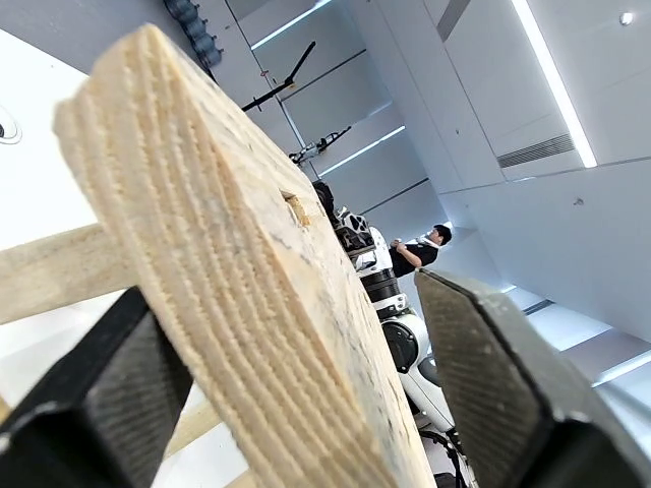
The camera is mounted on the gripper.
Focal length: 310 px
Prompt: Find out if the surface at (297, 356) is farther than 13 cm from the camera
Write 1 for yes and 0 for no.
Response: 0

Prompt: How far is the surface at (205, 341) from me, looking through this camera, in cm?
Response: 6.5 cm, roughly.

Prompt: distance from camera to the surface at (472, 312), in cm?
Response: The camera is 6.7 cm from the surface at (472, 312).

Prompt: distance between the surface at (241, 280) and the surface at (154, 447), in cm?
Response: I get 3.7 cm.

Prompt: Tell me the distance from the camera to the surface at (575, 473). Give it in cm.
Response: Approximately 4.6 cm.

